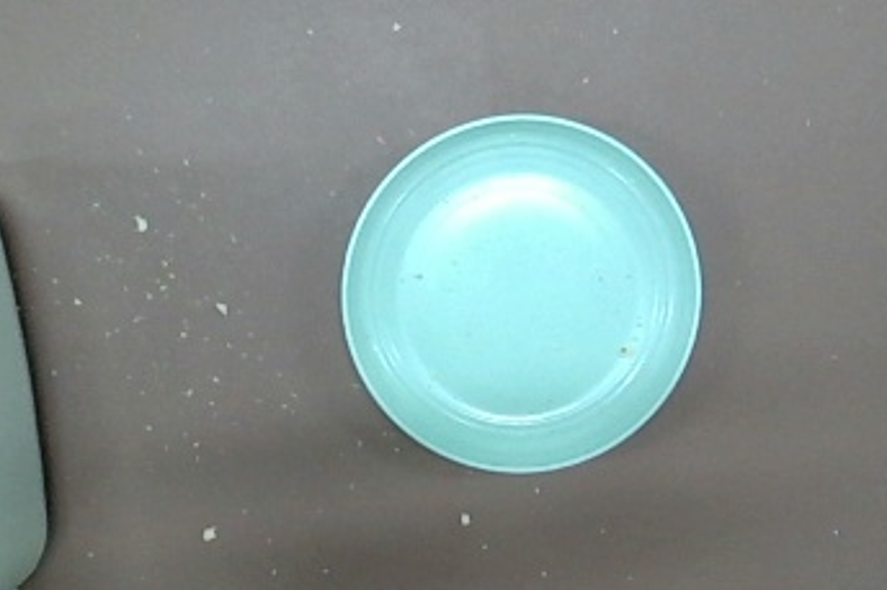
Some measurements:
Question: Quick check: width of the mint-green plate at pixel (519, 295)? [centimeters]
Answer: 19.8 cm

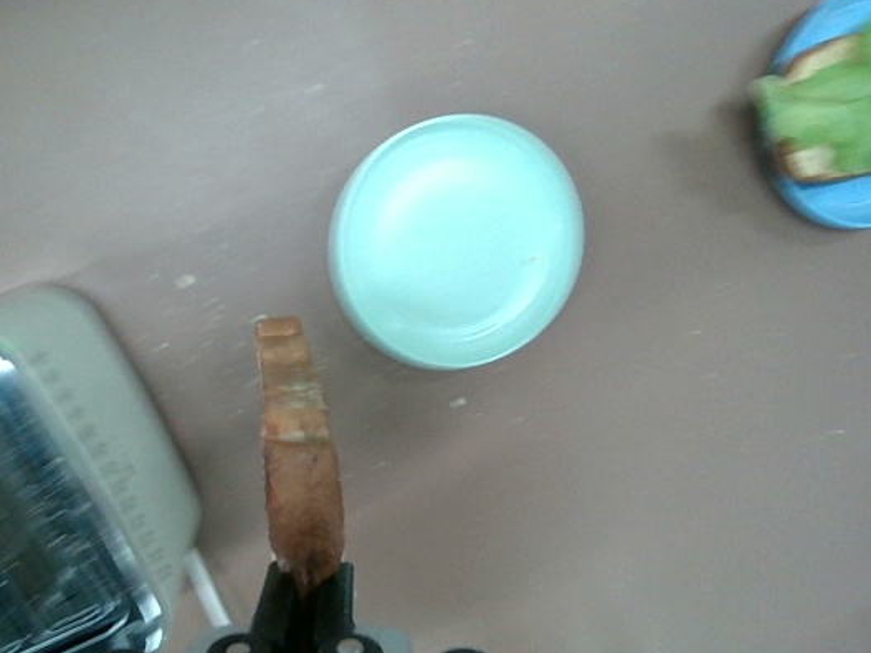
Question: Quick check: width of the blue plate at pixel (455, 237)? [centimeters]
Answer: 21.0 cm

